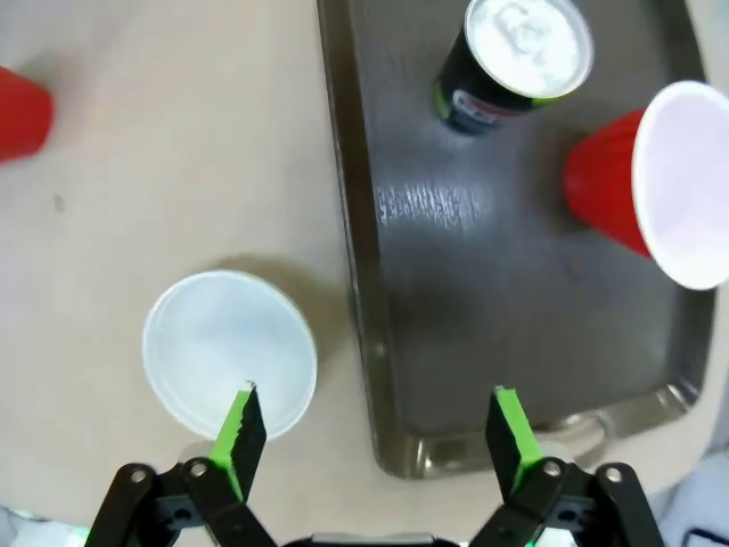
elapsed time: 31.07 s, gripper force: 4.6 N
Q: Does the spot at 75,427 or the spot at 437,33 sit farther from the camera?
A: spot at 75,427
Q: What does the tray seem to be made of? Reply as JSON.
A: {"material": "metal"}
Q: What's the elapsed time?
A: 31.07 s
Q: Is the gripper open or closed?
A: It's open
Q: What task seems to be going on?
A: The robot seems to be moving cups and a can on or off a tray.
